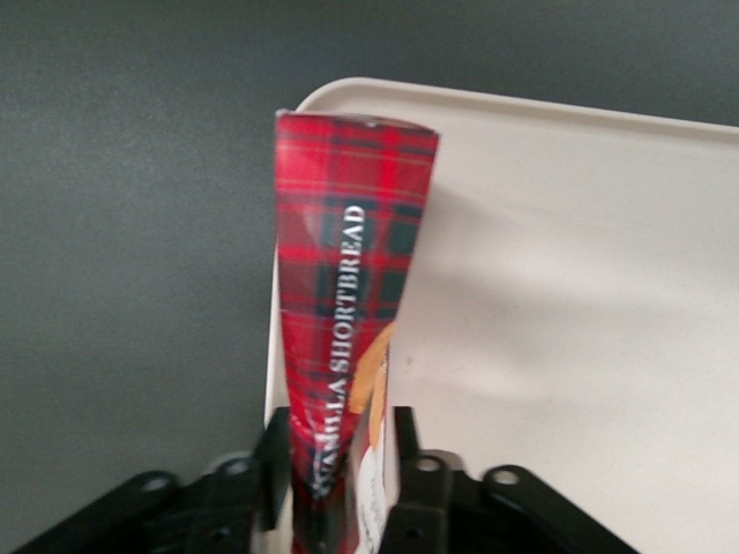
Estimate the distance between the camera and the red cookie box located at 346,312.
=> 10.4cm
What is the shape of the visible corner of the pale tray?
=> Rounded
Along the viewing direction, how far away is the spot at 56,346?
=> 20.9cm
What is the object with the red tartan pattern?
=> A package of vanilla shortbread
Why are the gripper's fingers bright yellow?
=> They are not yellow; they are black.
